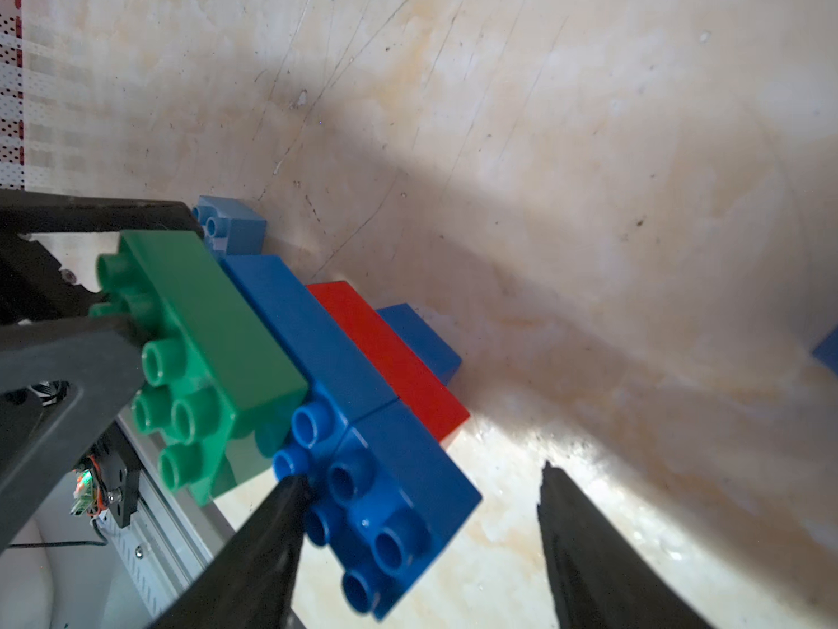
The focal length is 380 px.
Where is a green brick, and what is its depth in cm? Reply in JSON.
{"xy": [223, 392], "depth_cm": 8.5}
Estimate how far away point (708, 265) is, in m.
0.097
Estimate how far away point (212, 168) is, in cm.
22.2
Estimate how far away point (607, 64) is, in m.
0.106
